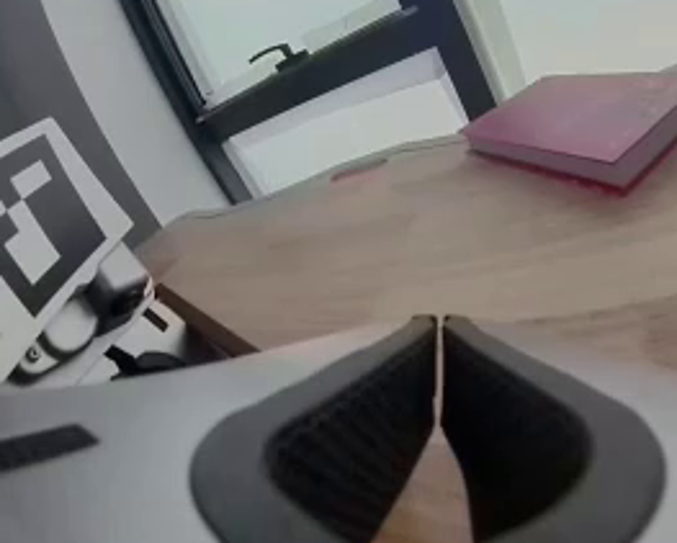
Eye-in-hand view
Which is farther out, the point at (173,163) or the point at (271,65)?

the point at (173,163)

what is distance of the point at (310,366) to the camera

0.090 m

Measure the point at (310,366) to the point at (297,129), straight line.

1.140 m

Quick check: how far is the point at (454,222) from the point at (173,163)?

1.101 m

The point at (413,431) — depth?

0.106 m

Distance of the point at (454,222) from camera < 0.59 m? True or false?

true

